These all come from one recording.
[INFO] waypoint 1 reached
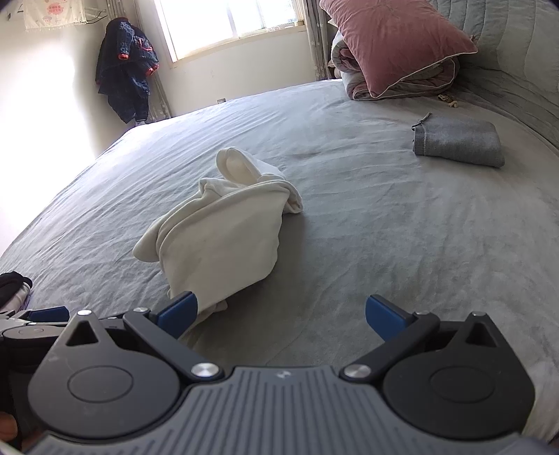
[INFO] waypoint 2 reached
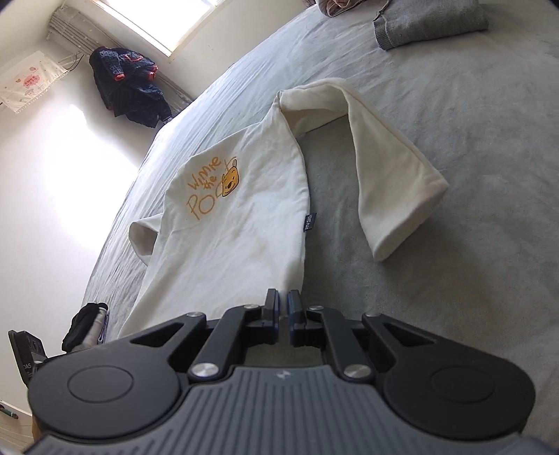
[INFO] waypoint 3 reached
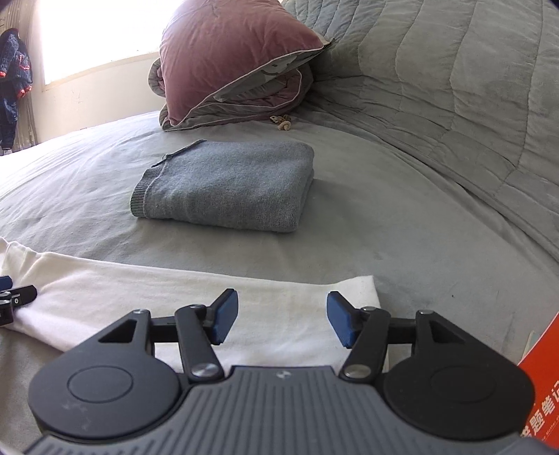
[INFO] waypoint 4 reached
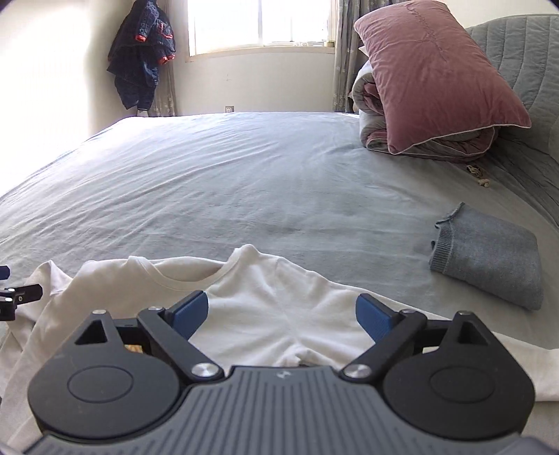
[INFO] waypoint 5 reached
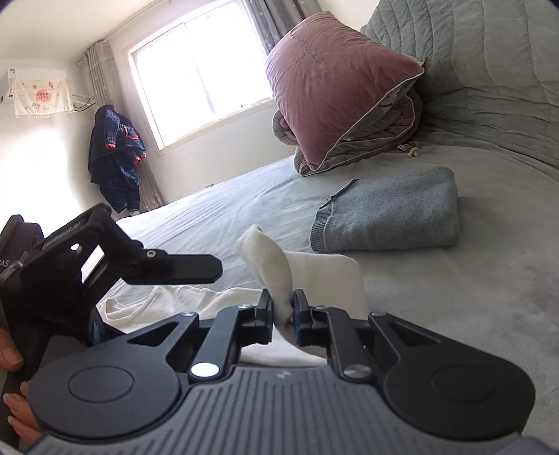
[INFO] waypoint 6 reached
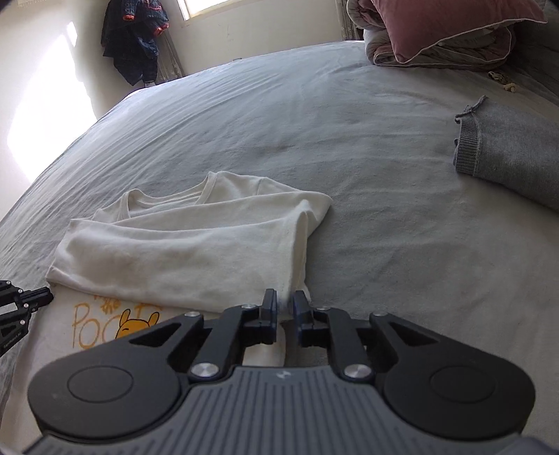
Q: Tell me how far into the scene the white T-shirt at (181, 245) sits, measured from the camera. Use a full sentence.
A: The estimated depth of the white T-shirt at (181, 245) from the camera is 0.216 m.
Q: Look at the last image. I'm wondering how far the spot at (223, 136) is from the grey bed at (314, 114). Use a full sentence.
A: The actual distance between the grey bed at (314, 114) and the spot at (223, 136) is close to 0.158 m.
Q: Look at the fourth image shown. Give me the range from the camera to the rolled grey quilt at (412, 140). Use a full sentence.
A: Looking through the camera, the rolled grey quilt at (412, 140) is about 0.571 m away.
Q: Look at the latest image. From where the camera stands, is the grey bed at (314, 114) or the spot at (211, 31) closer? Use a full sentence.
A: For the grey bed at (314, 114) versus the spot at (211, 31), closer to the camera is the grey bed at (314, 114).
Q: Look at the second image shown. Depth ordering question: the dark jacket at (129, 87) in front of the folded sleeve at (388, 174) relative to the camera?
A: no
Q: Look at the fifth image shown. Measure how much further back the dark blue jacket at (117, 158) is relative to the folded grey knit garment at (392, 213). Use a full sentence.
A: The distance from the camera to the dark blue jacket at (117, 158) exceeds that to the folded grey knit garment at (392, 213) by 1.841 m.
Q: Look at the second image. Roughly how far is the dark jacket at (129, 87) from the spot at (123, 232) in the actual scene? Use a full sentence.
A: The dark jacket at (129, 87) and the spot at (123, 232) sit about 1.895 m from each other.
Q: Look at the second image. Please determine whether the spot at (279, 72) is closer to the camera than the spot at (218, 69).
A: yes
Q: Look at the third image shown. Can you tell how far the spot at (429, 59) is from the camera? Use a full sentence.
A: From the look of it, the spot at (429, 59) is 0.319 m from the camera.
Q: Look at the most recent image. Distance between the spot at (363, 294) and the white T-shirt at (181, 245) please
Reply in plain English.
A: Straight-line distance, the spot at (363, 294) to the white T-shirt at (181, 245): 0.155 m.
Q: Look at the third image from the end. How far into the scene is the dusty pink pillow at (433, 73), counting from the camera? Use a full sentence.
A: The camera's distance to the dusty pink pillow at (433, 73) comes out to 0.465 m.
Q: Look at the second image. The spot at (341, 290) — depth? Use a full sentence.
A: The image puts the spot at (341, 290) at a depth of 0.202 m.
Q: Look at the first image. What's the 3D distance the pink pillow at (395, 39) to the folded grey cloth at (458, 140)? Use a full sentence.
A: The pink pillow at (395, 39) and the folded grey cloth at (458, 140) are 0.446 m apart.
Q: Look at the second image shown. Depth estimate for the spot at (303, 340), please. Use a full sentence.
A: Along the camera's viewing axis, the spot at (303, 340) is 0.093 m out.
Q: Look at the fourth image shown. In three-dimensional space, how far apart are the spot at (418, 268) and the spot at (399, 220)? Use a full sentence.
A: From the spot at (418, 268) to the spot at (399, 220) it is 0.115 m.
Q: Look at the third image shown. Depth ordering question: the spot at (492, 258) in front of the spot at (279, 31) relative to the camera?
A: yes
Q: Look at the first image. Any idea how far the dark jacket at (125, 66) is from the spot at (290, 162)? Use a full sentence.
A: From the dark jacket at (125, 66) to the spot at (290, 162) it is 2.358 m.
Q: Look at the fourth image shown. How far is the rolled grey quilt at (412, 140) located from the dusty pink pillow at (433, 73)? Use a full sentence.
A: Measured in 3D, the distance from the rolled grey quilt at (412, 140) to the dusty pink pillow at (433, 73) is 0.189 m.
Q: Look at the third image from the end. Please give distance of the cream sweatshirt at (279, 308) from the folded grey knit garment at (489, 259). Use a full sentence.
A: The straight-line distance between the cream sweatshirt at (279, 308) and the folded grey knit garment at (489, 259) is 0.291 m.
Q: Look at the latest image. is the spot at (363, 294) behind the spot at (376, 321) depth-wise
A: yes
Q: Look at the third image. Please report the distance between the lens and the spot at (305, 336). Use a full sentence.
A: From where the picture was taken, the spot at (305, 336) is about 0.158 m away.
